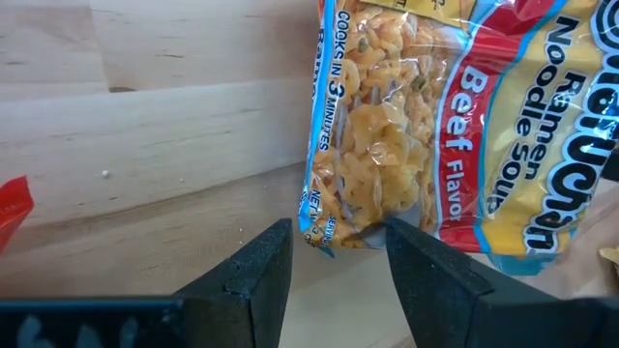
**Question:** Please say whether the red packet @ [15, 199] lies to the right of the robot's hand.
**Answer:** No

